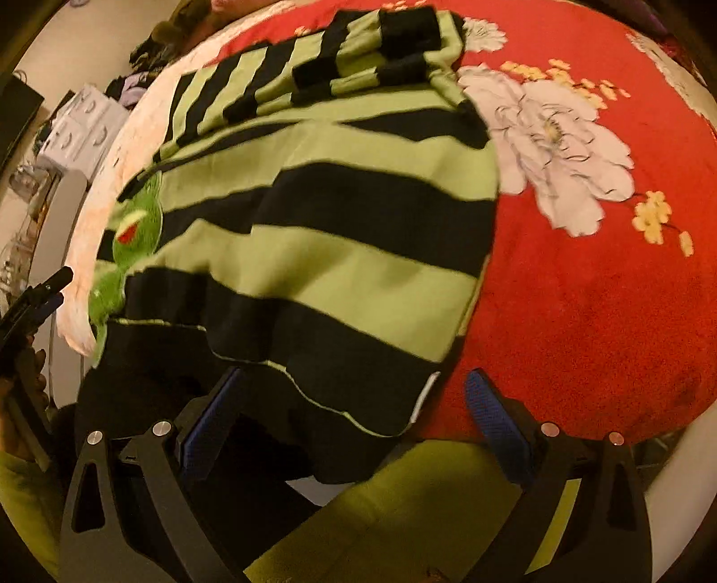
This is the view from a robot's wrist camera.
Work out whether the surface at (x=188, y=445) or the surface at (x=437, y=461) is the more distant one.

the surface at (x=437, y=461)

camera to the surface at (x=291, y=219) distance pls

14.4 cm

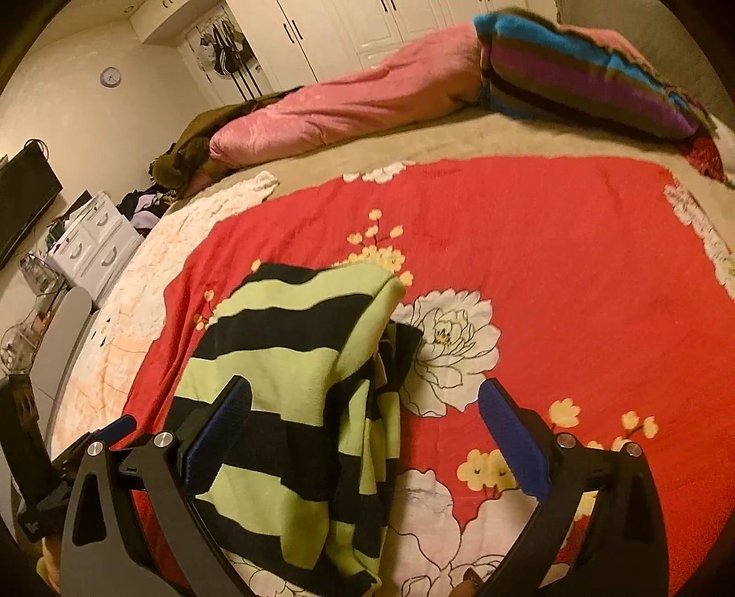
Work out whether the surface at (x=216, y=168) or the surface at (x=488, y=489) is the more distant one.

the surface at (x=216, y=168)

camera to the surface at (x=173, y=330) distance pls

33.6 cm

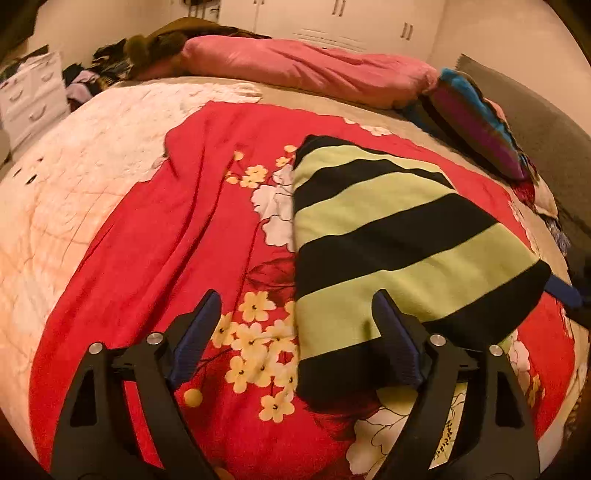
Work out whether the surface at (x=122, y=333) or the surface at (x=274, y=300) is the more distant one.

the surface at (x=274, y=300)

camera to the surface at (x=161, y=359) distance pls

6.2 cm

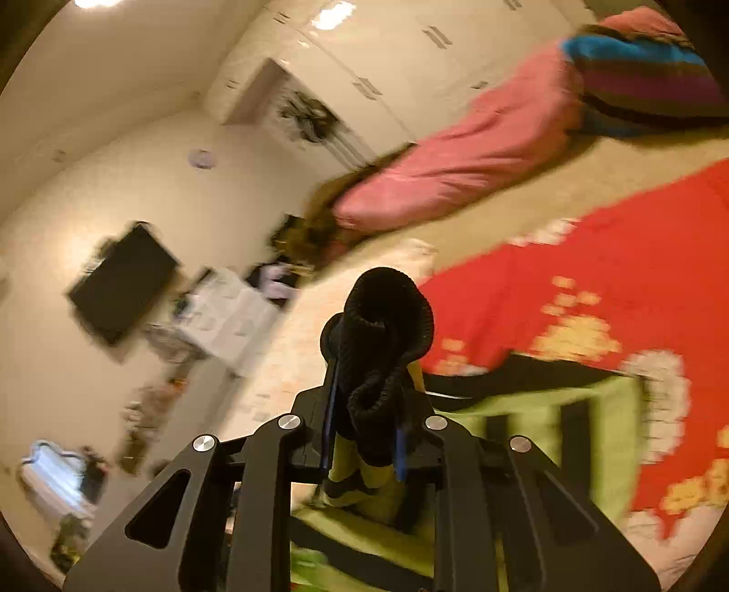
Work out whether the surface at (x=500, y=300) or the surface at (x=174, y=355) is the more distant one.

the surface at (x=174, y=355)

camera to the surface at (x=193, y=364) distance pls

138.8 cm

